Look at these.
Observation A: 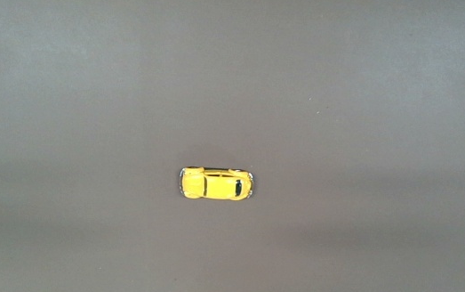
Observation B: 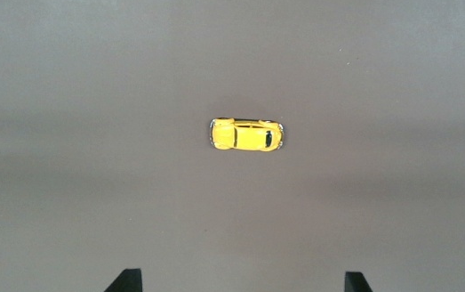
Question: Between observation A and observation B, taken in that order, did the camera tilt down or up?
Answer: down

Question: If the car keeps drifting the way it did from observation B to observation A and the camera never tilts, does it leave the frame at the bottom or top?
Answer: bottom

